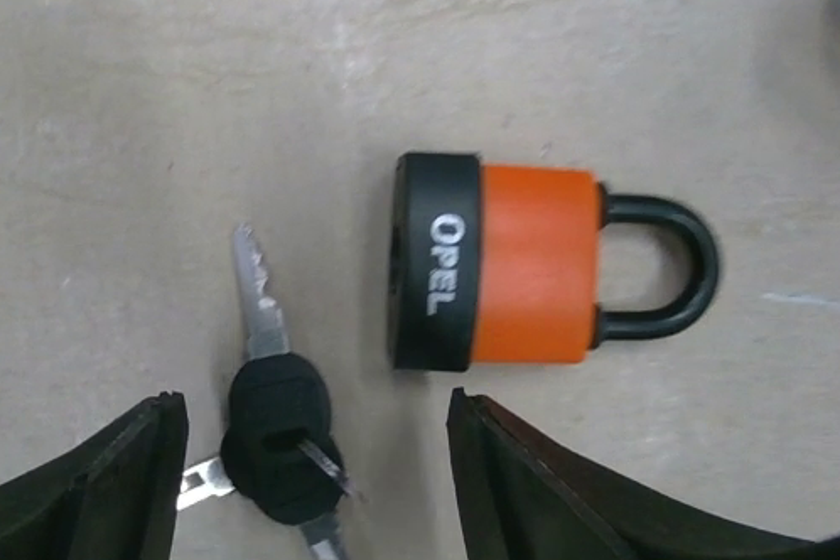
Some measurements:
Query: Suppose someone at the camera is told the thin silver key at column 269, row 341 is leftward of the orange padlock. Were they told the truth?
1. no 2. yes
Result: 2
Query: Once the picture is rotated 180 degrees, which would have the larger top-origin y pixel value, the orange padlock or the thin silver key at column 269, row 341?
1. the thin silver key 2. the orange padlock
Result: 2
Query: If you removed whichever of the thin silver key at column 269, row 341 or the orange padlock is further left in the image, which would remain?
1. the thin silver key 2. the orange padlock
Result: 2
